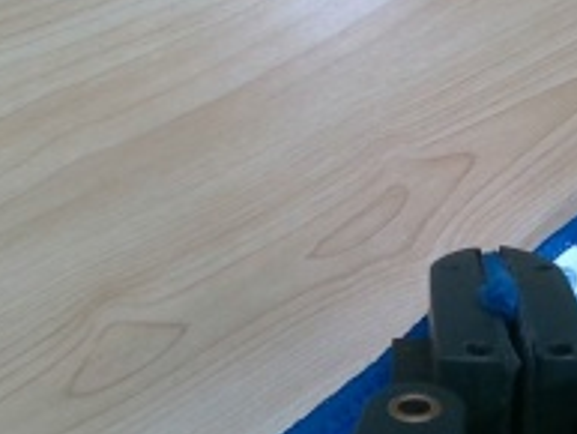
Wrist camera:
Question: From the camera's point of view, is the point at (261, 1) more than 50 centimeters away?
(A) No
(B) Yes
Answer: A

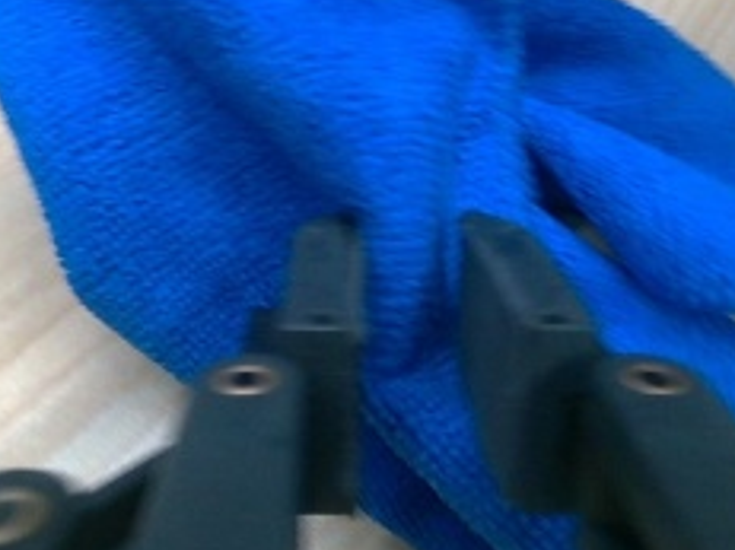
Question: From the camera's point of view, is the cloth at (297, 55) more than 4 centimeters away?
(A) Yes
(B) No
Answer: A

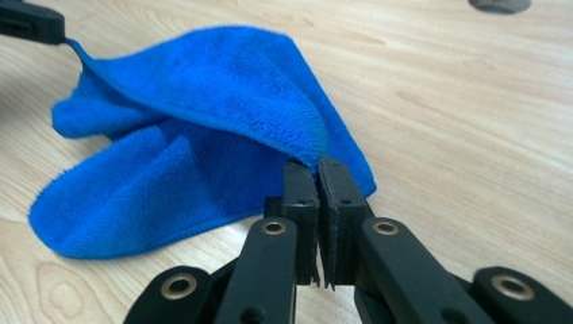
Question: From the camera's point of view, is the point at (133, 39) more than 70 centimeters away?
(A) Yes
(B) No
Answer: B

